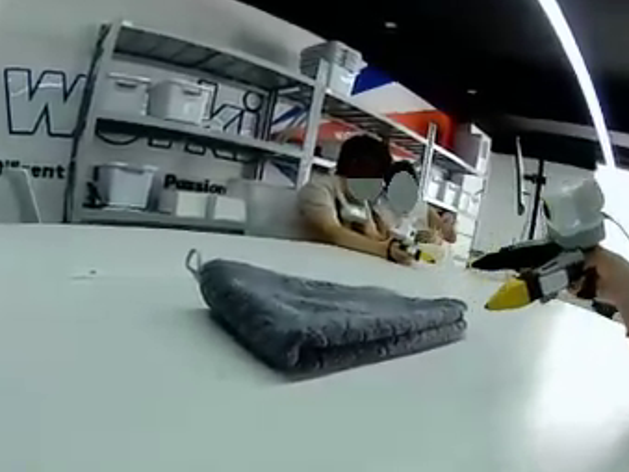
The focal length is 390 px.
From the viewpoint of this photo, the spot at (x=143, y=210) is 227.3 cm away.
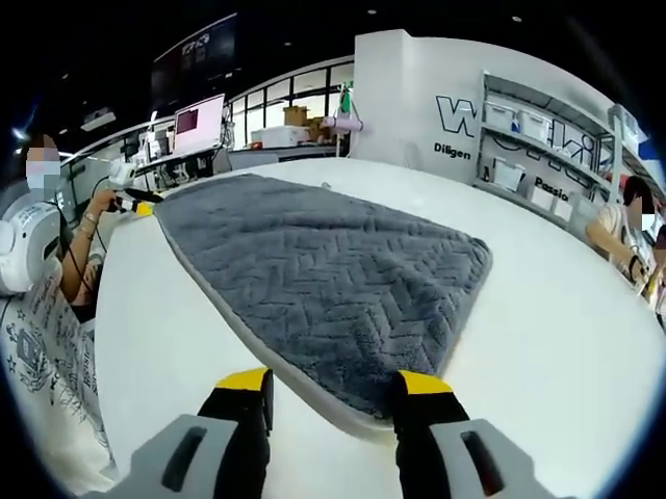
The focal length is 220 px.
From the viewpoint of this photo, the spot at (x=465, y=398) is 10.5 cm away.
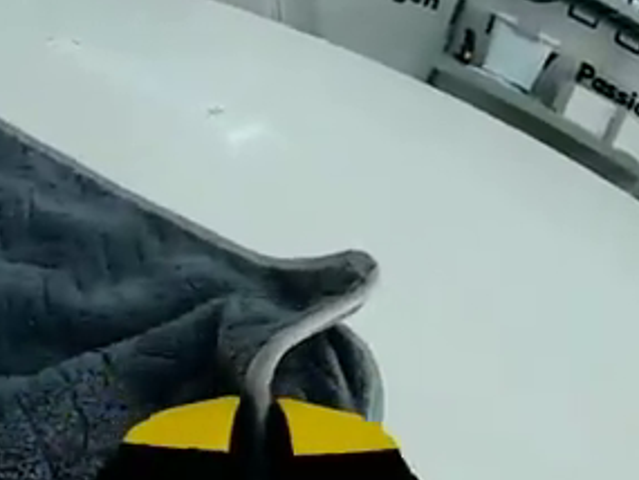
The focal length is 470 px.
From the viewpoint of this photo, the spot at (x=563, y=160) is 79.9 cm away.
